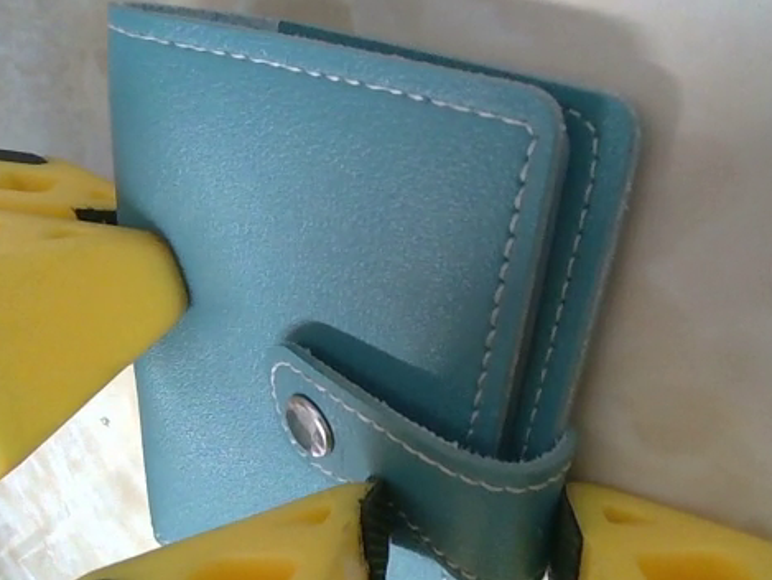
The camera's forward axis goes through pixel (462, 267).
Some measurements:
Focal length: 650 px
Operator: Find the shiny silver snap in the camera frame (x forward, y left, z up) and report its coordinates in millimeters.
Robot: (94, 22, -24)
